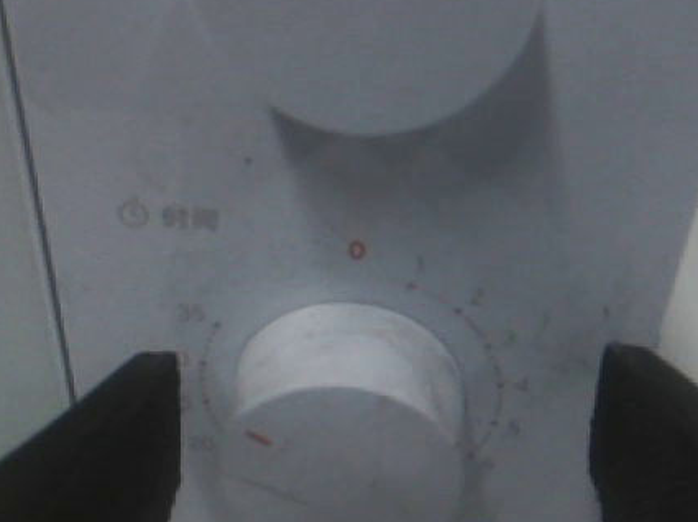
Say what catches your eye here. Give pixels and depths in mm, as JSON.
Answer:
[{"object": "small round white timer knob", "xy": [345, 414], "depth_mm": 116}]

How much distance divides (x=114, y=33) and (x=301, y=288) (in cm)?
4.5

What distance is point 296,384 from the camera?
0.377ft

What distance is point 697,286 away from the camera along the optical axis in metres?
0.35

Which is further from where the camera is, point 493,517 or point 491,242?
point 493,517

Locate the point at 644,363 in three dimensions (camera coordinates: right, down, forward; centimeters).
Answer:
(3.9, 1.4, 11.0)

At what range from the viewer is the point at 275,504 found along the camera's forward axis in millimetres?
126

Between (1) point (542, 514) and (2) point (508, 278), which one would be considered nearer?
(2) point (508, 278)

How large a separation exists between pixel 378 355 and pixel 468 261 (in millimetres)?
19

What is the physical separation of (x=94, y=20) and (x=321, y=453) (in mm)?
66

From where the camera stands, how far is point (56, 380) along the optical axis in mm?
138

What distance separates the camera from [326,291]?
124mm

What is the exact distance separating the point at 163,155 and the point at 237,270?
0.02 metres

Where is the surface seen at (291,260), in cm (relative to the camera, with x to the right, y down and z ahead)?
(-0.8, 0.0, 12.1)

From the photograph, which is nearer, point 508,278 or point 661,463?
point 661,463

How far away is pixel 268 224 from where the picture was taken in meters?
0.12

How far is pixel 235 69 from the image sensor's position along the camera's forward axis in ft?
0.29

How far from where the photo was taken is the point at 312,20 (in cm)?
8.5
